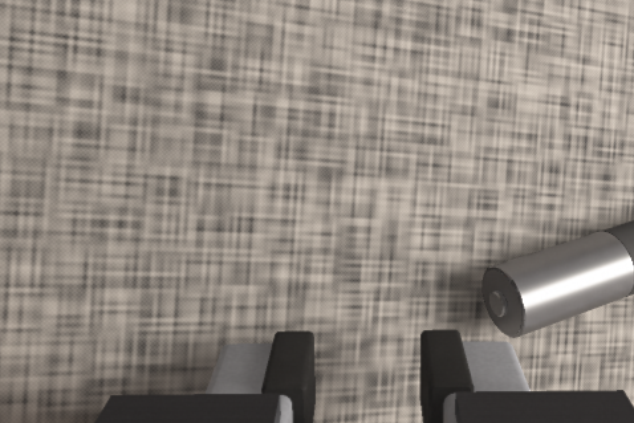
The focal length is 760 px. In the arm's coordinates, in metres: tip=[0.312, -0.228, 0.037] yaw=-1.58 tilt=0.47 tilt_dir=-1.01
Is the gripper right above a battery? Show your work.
Battery: at (597, 269)
Where the gripper would land: (338, 347)
Gap right in the image ~ 0.048 m
Gap up in the image ~ 0.012 m
Image right, in the arm's axes = (cos(yaw), sin(yaw)) = (cos(-1.58), sin(-1.58)) = (-0.009, -1.000)
Image up, in the arm's axes = (-sin(yaw), cos(yaw)) = (1.000, -0.009)
Move = gap right * image right + gap up * image up = 0.048 * (-0.009, -1.000) + 0.012 * (1.000, -0.009) = (0.012, -0.048) m
New position = tip + move = (0.312, -0.228) + (0.012, -0.048) = (0.324, -0.276) m
Distance to move = sqrt(0.012**2 + (-0.048)**2) = 0.049 m
Lined up (within 0.02 m)? 0.049 >= 0.02, so no
